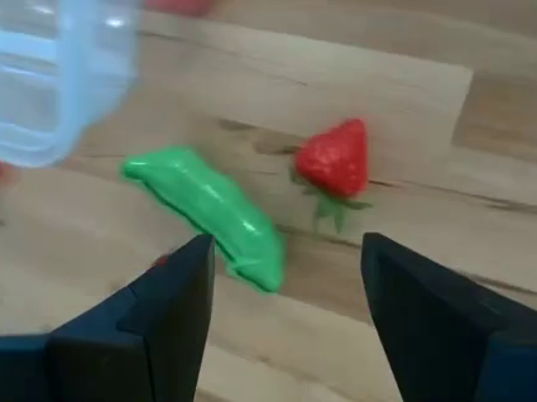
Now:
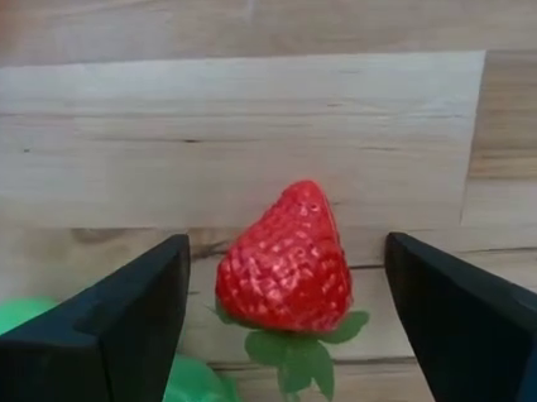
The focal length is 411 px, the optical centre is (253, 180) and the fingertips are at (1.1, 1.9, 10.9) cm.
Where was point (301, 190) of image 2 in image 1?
[352, 123]
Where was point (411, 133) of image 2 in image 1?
[423, 106]
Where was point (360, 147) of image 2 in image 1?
[393, 107]
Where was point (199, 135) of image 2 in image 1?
[307, 81]
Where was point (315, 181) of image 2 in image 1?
[361, 120]
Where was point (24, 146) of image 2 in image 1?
[215, 66]
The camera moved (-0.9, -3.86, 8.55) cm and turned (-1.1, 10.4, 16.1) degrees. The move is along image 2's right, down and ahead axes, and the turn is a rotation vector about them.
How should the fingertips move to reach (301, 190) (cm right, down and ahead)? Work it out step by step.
Same point in image 1: (352, 123)
Lens distortion: small
Corrected for the turn = (352, 123) rotated by (1.1, -10.4, -16.1) degrees = (257, 102)
Shift in y = 102 − 190 = -88 px
Pixels from centre = 102 − 180 = -78 px
Depth = (focal length × move down − pixels from centre × move ahead) / shift = (411 × (-3.86) − (-78) × 8.55) / (-88) = (-1586.46 − (-666.9)) / (-88) = -919.56 / (-88) = 10.4 cm
Right of the camera = (x − centre x) × depth / focal length = (301 − 253) × 10.4 / 411 = 1.2 cm
Down from the camera = (y − centre y) × depth / focal length = (190 − 180) × 10.4 / 411 = 0.3 cm
Offset = (right, down, depth) − fingertips = (1.2, 0.3, 10.4) − (1.1, 1.9, 10.9) = (0.1, -1.6, -0.5) cm
Would the fingertips close on that exact spot? maybe
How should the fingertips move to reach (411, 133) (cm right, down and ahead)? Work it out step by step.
Same point in image 1: (423, 106)
Lens distortion: small
Corrected for the turn = (423, 106) rotated by (1.1, -10.4, -16.1) degrees = (316, 70)
Shift in x = 316 − 411 = -95 px
Pixels from centre = 316 − 253 = 63 px
Depth = (focal length × move right − pixels from centre × move ahead) / shift = (411 × (-0.9) − 63 × 8.55) / (-95) = (-369.9 − 538.65) / (-95) = -908.55 / (-95) = 9.6 cm
Right of the camera = (x − centre x) × depth / focal length = (411 − 253) × 9.6 / 411 = 3.7 cm
Down from the camera = (y − centre y) × depth / focal length = (133 − 180) × 9.6 / 411 = -1.1 cm
Offset = (right, down, depth) − fingertips = (3.7, -1.1, 9.6) − (1.1, 1.9, 10.9) = (2.6, -3.0, -1.3) cm
Would the fingertips close on that exact spot? no
